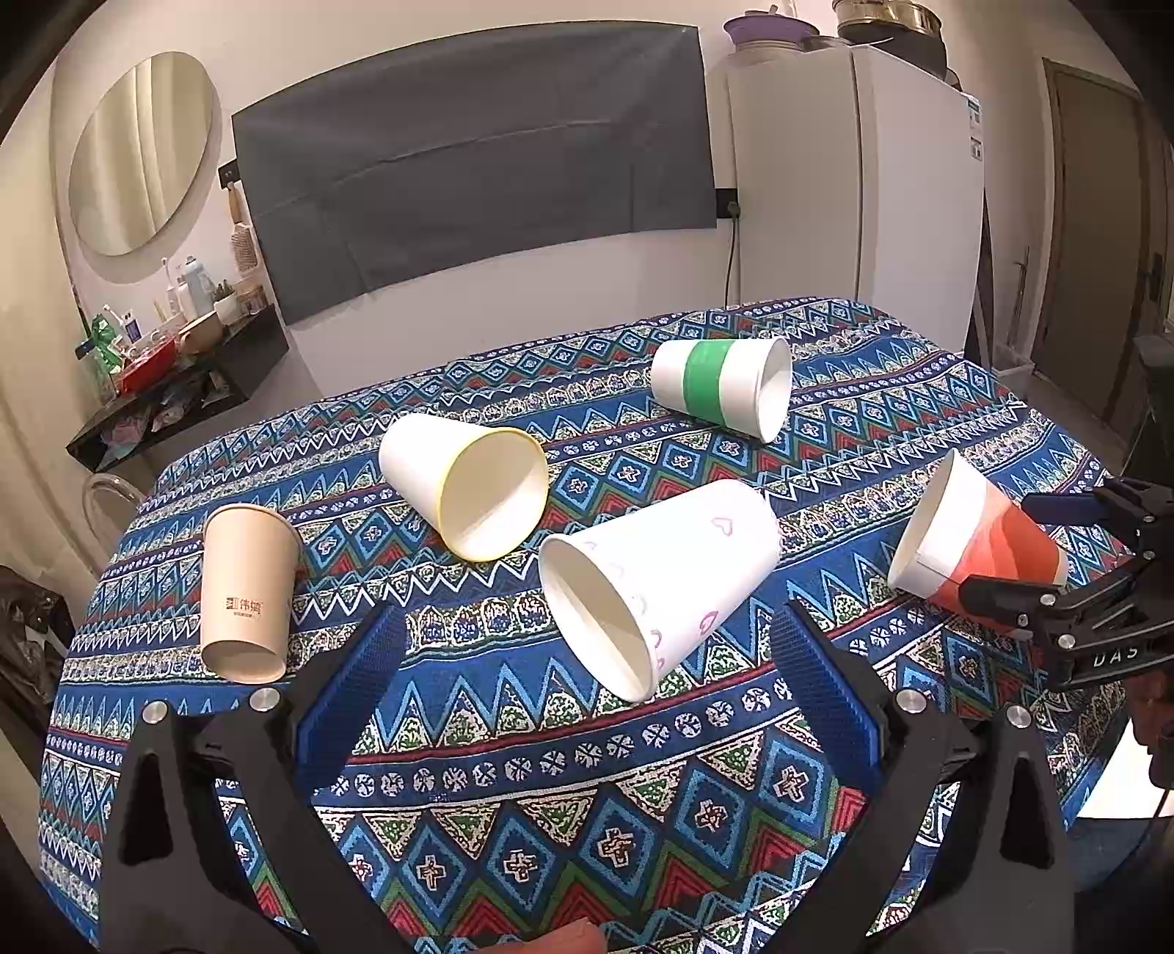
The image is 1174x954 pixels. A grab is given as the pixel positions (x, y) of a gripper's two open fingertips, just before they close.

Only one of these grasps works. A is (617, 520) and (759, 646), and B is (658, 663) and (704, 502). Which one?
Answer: A

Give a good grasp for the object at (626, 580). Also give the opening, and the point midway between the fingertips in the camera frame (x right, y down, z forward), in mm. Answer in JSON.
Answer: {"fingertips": [[533, 547], [722, 638]], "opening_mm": 89, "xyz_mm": [13, 44, 172]}

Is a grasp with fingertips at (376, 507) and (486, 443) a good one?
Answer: Yes

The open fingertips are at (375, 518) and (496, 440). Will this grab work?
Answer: Yes

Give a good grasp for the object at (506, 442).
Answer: [[406, 514], [553, 445]]

